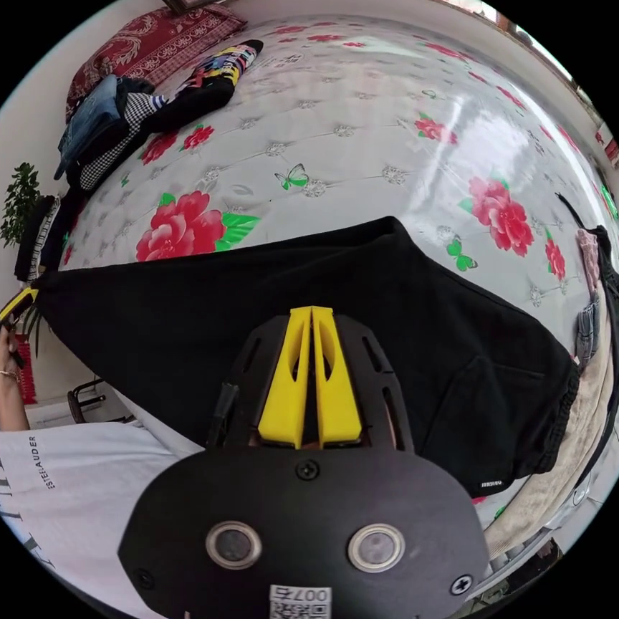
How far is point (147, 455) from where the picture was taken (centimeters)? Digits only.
24.7

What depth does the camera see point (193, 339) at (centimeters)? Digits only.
23.6

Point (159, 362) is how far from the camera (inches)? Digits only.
9.4

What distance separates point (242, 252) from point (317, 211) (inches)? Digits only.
4.3

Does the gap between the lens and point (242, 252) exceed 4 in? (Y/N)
Y

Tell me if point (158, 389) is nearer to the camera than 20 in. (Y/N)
Y

